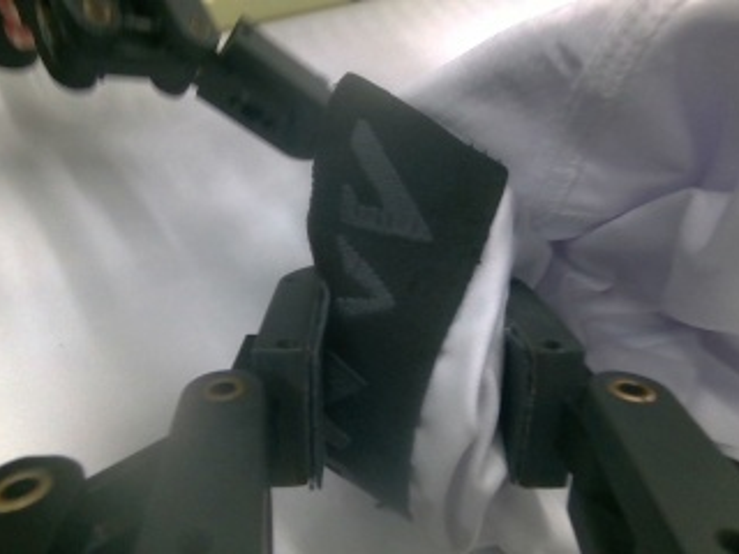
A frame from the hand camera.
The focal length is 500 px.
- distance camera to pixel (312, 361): 75 millimeters
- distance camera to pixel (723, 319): 90 millimeters
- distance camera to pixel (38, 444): 138 millimeters
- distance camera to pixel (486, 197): 80 millimeters
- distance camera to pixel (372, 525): 133 millimeters
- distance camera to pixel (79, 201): 193 millimeters
